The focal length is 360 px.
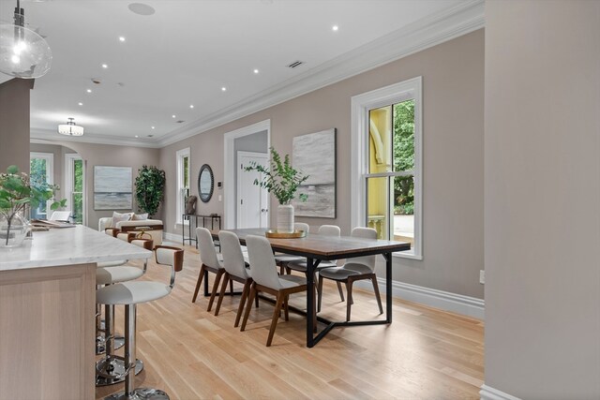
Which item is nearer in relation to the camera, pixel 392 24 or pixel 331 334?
pixel 331 334

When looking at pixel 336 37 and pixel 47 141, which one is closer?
pixel 336 37

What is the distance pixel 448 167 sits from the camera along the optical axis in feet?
11.7

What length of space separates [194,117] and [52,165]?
19.5 ft

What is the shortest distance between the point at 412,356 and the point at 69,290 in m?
2.13

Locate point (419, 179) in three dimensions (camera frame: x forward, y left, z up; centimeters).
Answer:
(384, -127, 22)

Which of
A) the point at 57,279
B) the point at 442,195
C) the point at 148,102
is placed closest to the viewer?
the point at 57,279

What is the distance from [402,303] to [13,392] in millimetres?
3283

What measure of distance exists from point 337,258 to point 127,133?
347 inches

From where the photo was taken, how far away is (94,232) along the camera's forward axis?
273 centimetres

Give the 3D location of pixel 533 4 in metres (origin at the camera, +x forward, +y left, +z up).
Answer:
(1.62, -1.05, 0.88)

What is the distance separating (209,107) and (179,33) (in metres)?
3.24

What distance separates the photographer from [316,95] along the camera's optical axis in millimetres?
5168

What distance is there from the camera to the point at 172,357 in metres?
2.51

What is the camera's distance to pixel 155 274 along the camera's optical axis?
5305mm

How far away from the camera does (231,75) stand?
5281 mm

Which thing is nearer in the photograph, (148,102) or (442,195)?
(442,195)

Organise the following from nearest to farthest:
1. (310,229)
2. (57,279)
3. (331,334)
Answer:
(57,279), (331,334), (310,229)

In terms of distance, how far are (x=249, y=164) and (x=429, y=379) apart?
617cm

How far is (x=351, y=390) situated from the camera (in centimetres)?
205

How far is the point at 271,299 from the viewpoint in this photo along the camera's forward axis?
13.0 ft

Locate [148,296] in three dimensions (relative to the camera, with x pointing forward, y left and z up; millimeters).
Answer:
(1842, 771, -492)

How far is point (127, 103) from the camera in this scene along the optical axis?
6750 mm
